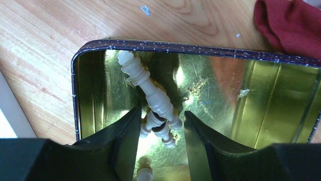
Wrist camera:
### Which is nearest the camera out of pixel (178, 67) and pixel (116, 127)?
[1] pixel (116, 127) [2] pixel (178, 67)
[1] pixel (116, 127)

### Judging from the image, how far is pixel (71, 11) from the gold tin at (110, 44)?
[1] 7 cm [2] 4 cm
[1] 7 cm

### What's the distance to the gold tin at (110, 44) from the camera position?
[1] 5 cm [2] 9 cm
[2] 9 cm

### Of pixel (157, 122) and pixel (241, 51), is the latter farther from the camera?
[1] Yes [2] No
[2] No

### Need depth of pixel (49, 51) from the camera.
[1] 25 cm [2] 14 cm
[2] 14 cm

### What's the z-distance of pixel (236, 112) from the camera?
[1] 17 cm [2] 33 cm
[1] 17 cm

### Less than 30 cm between the lens and pixel (71, 11)?
[1] No [2] Yes
[2] Yes

